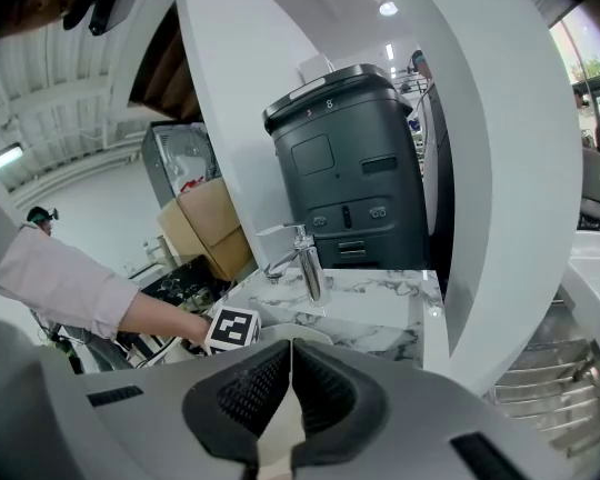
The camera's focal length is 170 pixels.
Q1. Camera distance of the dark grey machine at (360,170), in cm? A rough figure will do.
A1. Roughly 55 cm

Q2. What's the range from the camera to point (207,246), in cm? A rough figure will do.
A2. Roughly 72 cm

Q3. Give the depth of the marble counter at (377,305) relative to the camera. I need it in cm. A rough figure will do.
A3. Roughly 29 cm

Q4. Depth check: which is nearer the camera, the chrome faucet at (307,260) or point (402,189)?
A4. The chrome faucet at (307,260)

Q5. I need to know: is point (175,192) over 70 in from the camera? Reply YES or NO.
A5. NO

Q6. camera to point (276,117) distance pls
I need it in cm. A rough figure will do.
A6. Roughly 59 cm

